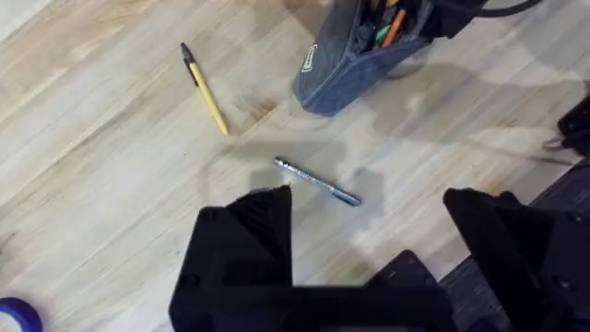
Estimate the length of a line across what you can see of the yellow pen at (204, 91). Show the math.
Actual size ≈ 14.7 cm
Edge pixels: (180, 43), (226, 134)
Size in pixels = √((226 - 180)² + (134 - 43)²) = 102 px
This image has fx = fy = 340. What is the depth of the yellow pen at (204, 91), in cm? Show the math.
Distance = focal length × actual size / size in pixels = 340 × 14.7 / 102 = 49.0 cm
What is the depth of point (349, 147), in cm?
50.2
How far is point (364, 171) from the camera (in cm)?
50.3
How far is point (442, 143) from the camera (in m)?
0.51
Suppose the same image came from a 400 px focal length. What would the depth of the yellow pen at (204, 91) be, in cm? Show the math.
Distance = focal length × actual size / size in pixels = 400 × 14.7 / 102 = 57.6 cm
